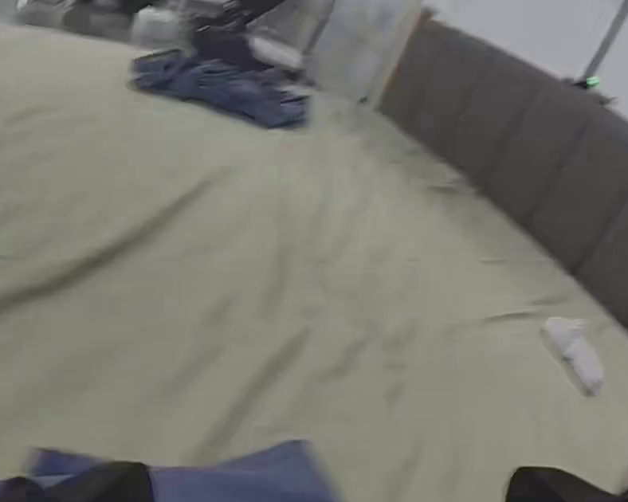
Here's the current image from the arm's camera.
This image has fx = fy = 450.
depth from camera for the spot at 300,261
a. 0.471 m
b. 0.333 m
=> a
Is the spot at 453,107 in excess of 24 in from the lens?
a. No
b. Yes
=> b
